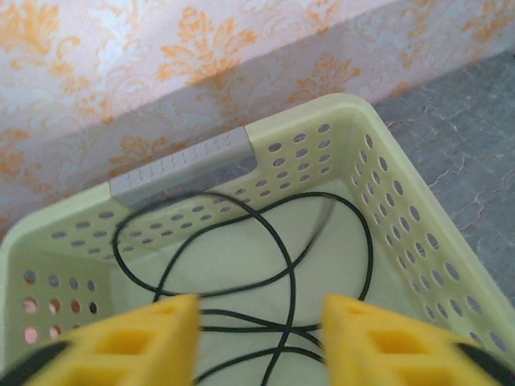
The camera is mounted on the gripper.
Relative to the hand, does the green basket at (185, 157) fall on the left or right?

left

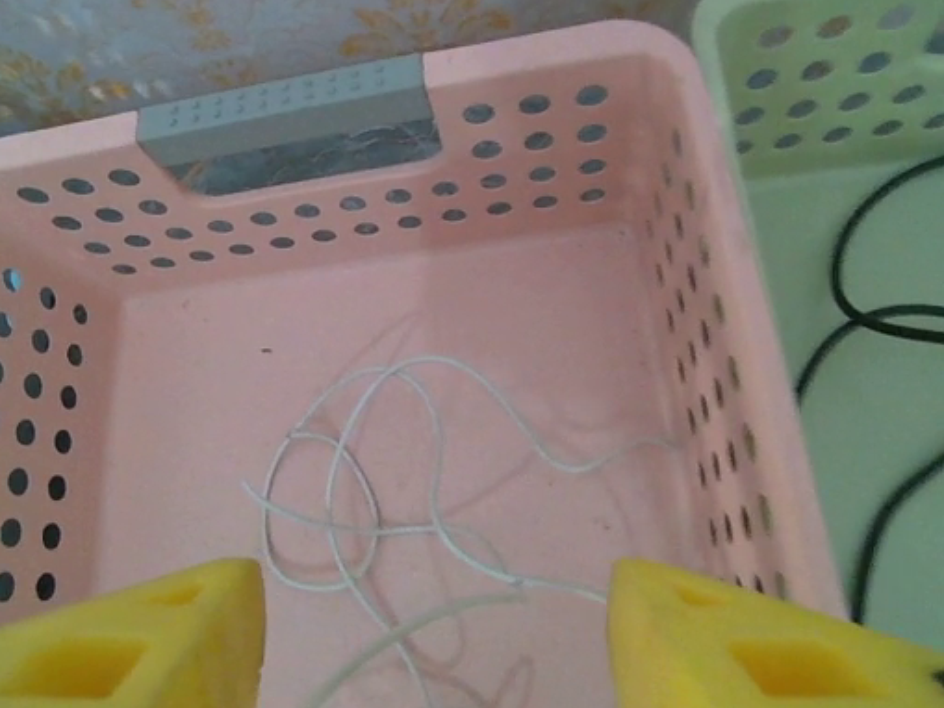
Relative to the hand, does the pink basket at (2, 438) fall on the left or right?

left

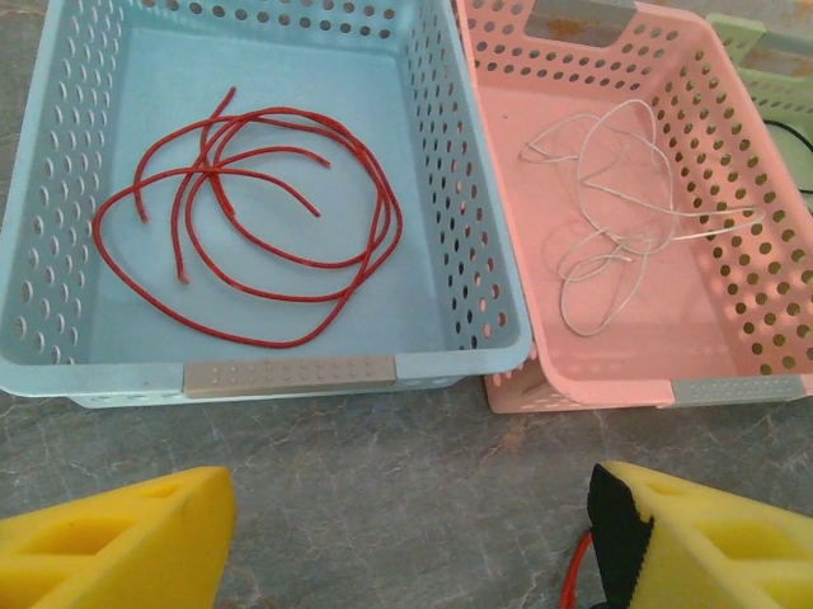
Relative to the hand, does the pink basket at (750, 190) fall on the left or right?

right

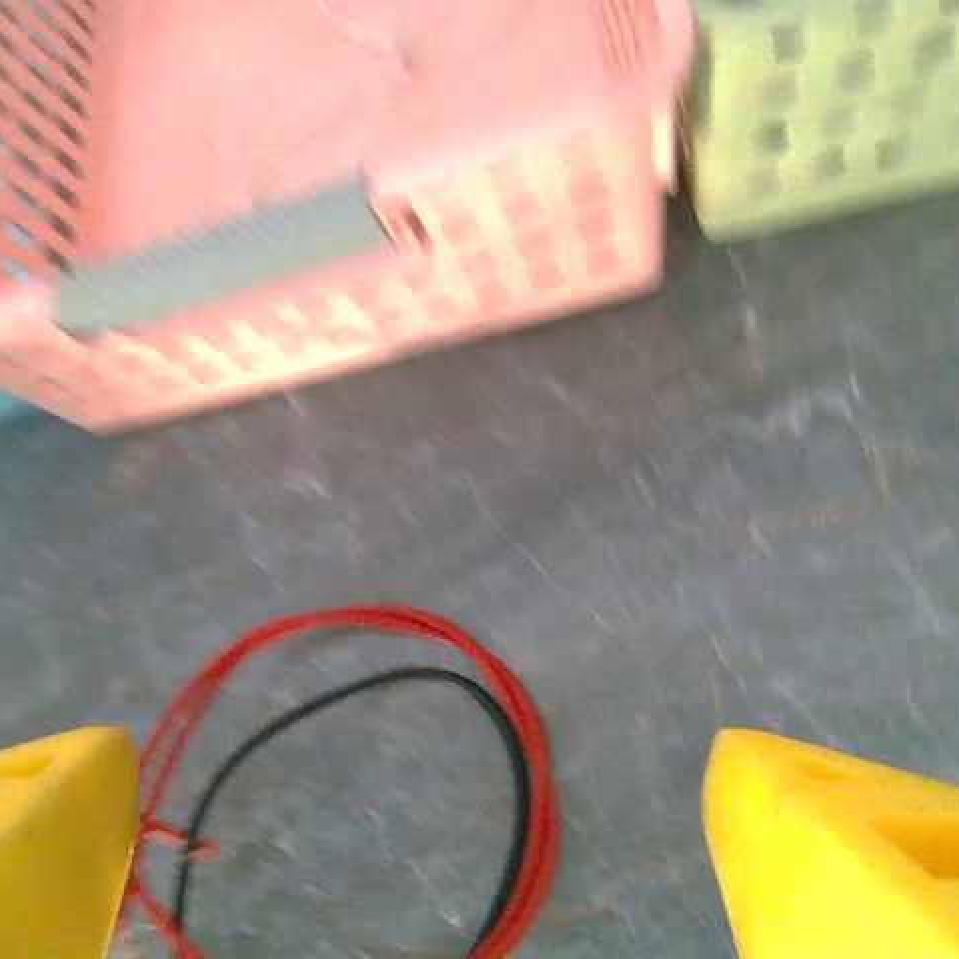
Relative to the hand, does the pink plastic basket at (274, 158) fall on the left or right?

left

